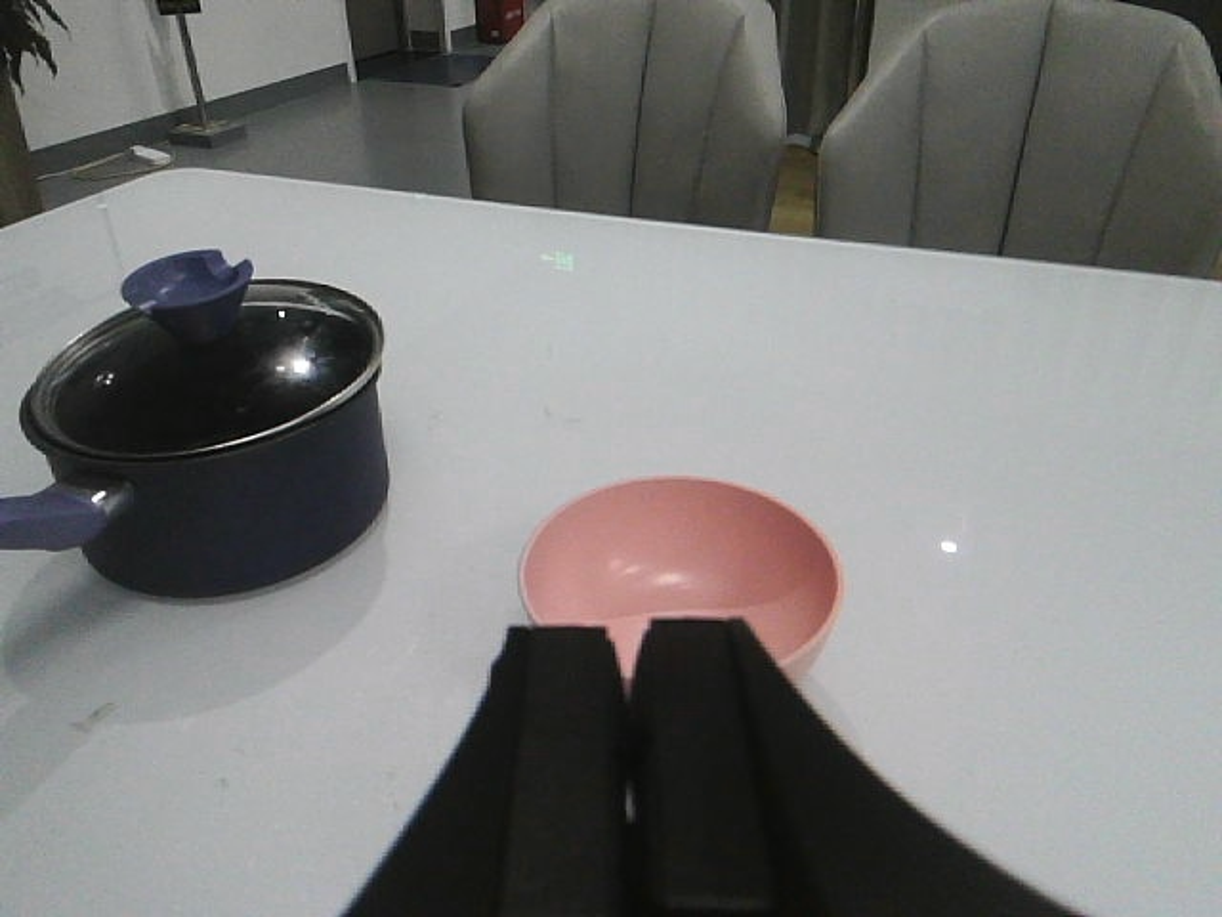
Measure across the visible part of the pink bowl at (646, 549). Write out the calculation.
Real size ≈ 13.1 cm
Edges: (520, 577), (841, 577)
Size in pixels = 841 - 520 = 321 px
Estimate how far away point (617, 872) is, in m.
0.074
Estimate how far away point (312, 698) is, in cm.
40.8
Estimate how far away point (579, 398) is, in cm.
63.5
